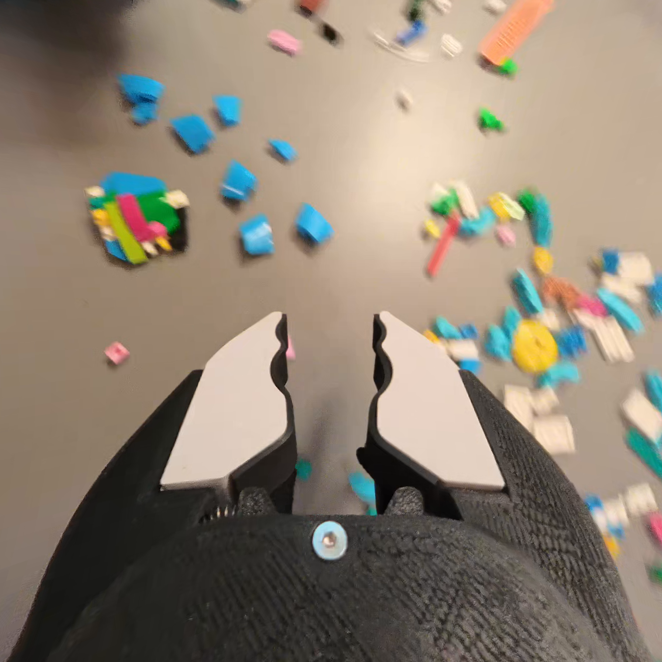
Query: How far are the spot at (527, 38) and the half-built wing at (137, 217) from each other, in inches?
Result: 12.3 inches
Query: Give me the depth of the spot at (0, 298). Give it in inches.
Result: 6.4 inches
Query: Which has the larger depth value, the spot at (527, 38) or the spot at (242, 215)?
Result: The spot at (527, 38)
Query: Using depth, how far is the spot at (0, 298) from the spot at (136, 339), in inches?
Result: 2.9 inches
